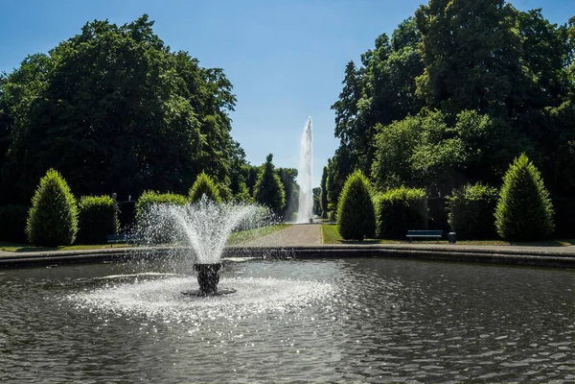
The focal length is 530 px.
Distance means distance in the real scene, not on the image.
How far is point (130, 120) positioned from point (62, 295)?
29018mm

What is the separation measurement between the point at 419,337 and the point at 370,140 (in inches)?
1690

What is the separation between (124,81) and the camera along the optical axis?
3853 cm

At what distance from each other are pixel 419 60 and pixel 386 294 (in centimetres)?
3794

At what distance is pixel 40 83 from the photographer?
133ft

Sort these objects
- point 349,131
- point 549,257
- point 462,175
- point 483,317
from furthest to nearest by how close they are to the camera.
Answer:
point 349,131 > point 462,175 > point 549,257 > point 483,317

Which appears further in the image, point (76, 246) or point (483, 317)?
point (76, 246)

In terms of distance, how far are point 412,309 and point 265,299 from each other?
333 centimetres

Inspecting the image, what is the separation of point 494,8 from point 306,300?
3391 centimetres

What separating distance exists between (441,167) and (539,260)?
1793 cm

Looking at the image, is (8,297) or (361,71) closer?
(8,297)

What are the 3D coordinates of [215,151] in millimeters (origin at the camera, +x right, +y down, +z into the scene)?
(-6701, -3772, 49188)

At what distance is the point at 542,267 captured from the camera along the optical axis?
17.6 m

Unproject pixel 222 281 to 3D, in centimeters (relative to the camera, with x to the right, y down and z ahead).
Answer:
(-189, 261, 1550)

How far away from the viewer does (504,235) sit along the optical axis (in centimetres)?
2647

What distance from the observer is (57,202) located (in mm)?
27688

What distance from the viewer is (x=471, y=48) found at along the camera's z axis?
124ft

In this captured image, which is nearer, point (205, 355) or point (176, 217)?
point (205, 355)

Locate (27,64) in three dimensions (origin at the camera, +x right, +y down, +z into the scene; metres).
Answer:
(-26.16, -12.77, 53.41)

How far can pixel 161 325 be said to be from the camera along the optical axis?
9.58m

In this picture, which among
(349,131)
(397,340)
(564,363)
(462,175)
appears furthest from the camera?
(349,131)

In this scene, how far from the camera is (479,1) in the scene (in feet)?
125

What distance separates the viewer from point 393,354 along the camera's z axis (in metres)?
7.47
